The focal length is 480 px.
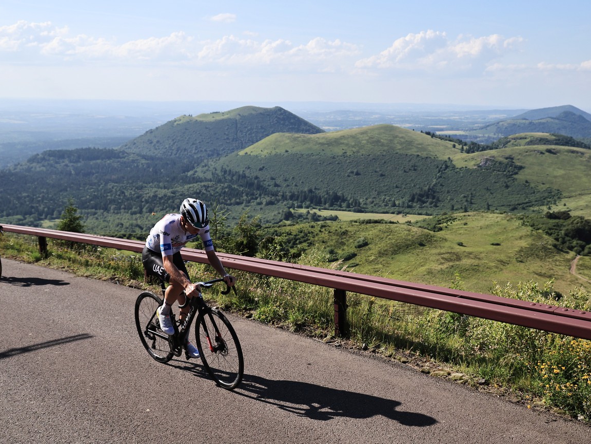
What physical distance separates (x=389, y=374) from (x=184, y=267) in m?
2.58

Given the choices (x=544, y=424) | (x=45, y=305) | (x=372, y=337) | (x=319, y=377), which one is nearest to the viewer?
(x=544, y=424)

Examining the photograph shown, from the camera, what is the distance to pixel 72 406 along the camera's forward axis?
467 centimetres

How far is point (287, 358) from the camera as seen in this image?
572cm

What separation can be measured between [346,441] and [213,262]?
229 centimetres

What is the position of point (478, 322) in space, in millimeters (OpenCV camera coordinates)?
(2476, 1361, 6598)

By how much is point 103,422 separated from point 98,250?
30.1ft

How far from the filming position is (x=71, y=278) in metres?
9.89

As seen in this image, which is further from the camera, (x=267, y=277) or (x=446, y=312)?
(x=267, y=277)

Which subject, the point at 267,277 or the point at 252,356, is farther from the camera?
the point at 267,277

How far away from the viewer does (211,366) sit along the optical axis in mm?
5380

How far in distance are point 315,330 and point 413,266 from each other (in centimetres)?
6605

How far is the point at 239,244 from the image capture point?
17283 mm

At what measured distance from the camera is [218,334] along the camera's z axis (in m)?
5.08

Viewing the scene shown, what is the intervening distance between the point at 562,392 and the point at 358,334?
2.37m

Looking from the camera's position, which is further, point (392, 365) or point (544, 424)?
point (392, 365)

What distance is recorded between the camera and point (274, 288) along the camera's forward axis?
807 centimetres

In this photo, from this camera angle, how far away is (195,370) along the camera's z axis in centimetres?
559

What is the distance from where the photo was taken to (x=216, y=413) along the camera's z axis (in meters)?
4.56

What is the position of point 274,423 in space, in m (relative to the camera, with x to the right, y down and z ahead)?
(-0.19, 1.83, 4.39)

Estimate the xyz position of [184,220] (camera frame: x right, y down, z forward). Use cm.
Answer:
(-114, -1, 491)

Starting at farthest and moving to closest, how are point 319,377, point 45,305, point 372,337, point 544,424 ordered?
point 45,305 → point 372,337 → point 319,377 → point 544,424

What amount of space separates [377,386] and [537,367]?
5.43ft
